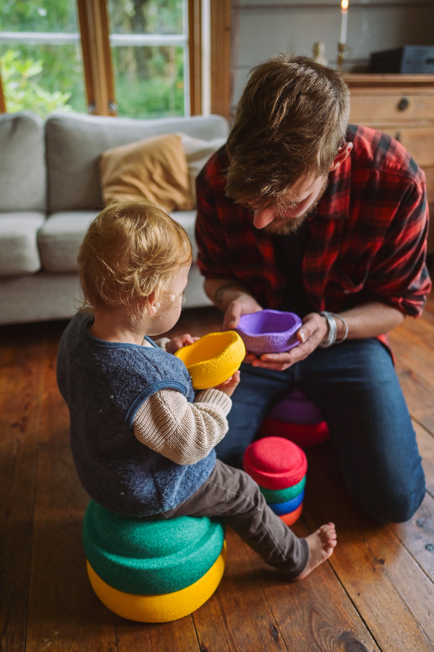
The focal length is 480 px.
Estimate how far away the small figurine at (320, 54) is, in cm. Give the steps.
Opposite edges: (318, 41), (322, 64)
True span ~ 12.9 cm
Span in pixels = sqrt((322 - 318)**2 + (64 - 41)**2) = 23 px
Depth = focal length * true span / span in pixels = 480 * 12.9 / 23 = 269.2 cm
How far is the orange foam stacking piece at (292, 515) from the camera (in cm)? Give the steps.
Opposite edges: (279, 518), (302, 505)
True span ~ 6.2 cm
Span in pixels = sqrt((302 - 279)**2 + (518 - 505)**2) = 26 px
Depth = focal length * true span / span in pixels = 480 * 6.2 / 26 = 114.5 cm
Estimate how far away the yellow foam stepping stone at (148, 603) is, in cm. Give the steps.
Opposite edges: (89, 580), (225, 561)
True span ~ 26.1 cm
Span in pixels = sqrt((225 - 89)**2 + (580 - 561)**2) = 137 px
Depth = focal length * true span / span in pixels = 480 * 26.1 / 137 = 91.4 cm
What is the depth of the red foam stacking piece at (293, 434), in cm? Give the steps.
Opposite edges: (258, 431), (330, 436)
True span ~ 20.2 cm
Span in pixels = sqrt((330 - 258)**2 + (436 - 431)**2) = 72 px
Depth = focal length * true span / span in pixels = 480 * 20.2 / 72 = 134.7 cm
